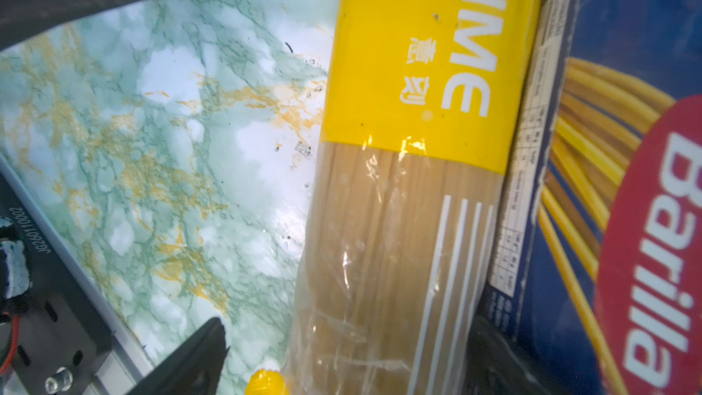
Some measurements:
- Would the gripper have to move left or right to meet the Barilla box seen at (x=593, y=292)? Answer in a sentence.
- Aligning the TCP with the Barilla box seen at (x=593, y=292) requires a shift to the right.
